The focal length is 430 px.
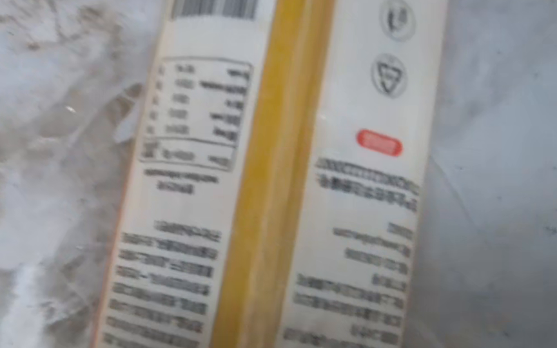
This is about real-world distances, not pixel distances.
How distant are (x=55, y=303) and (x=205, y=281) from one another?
0.189 feet

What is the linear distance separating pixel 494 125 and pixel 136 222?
114mm

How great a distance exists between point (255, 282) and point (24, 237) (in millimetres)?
82

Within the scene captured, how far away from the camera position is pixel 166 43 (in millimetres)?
129

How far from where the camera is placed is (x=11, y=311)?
0.123 m

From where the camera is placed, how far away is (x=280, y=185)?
118mm

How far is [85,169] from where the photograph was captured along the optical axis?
139 mm

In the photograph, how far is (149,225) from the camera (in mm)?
115

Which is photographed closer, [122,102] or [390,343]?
[390,343]

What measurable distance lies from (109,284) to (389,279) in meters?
0.073

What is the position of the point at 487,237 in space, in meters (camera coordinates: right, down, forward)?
(0.060, 0.019, 0.150)

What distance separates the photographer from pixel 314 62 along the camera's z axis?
128 millimetres

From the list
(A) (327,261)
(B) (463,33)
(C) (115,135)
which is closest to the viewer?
(A) (327,261)

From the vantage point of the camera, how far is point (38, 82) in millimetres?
145

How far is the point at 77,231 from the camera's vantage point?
0.437ft

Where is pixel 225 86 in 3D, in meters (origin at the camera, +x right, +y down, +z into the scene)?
(-0.016, -0.022, 0.125)

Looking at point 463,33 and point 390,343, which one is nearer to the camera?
point 390,343

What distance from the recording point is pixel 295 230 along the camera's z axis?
116 millimetres

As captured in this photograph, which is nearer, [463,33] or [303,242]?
[303,242]

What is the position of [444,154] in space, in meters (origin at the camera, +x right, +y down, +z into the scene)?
(0.048, -0.004, 0.156)

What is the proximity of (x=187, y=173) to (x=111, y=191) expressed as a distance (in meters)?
0.037

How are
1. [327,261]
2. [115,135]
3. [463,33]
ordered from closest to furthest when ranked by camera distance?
[327,261]
[115,135]
[463,33]

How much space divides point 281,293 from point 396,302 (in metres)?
0.029
